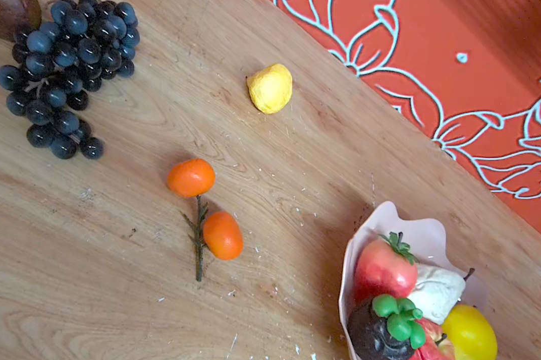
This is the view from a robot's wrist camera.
Suppose the robot picks up the lemon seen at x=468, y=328, then the small yellow fruit seen at x=269, y=84. Which way does its hand move between the picks, left or right?
Answer: Left.
To blur out the lemon for privacy, which half of the image should I blur, left or right?
Answer: Right.
Which way, right or left in the camera view, would the small yellow fruit seen at x=269, y=84 need to slide to close the horizontal gap with the red fruit seen at x=387, y=274?
Answer: Right.
